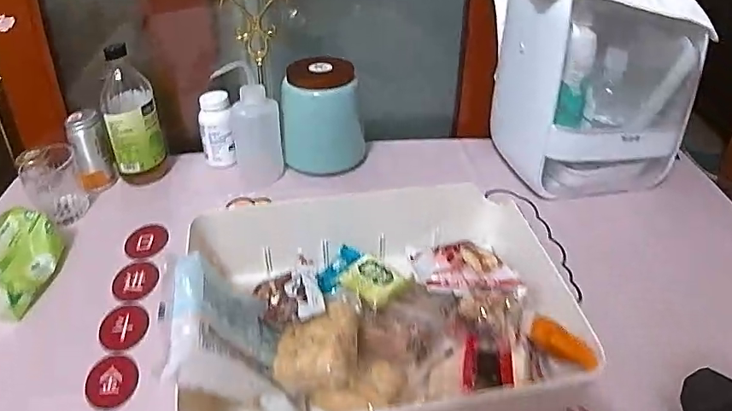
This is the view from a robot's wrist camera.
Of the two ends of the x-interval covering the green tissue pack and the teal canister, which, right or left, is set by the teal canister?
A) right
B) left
A
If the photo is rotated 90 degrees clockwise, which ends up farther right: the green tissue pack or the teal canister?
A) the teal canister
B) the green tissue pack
A
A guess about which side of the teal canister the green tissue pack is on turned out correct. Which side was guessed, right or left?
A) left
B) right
A
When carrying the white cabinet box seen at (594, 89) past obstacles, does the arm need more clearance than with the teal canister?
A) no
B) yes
B
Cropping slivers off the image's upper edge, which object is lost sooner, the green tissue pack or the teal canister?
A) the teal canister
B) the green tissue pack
A
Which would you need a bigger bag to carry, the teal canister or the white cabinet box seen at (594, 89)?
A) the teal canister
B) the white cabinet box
B
